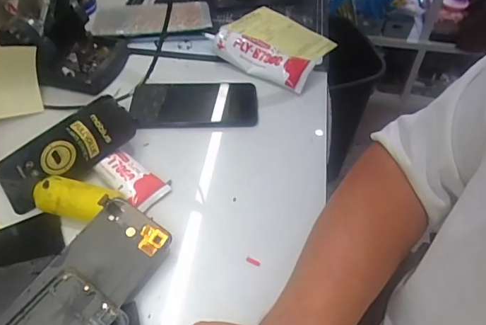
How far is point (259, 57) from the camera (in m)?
0.551
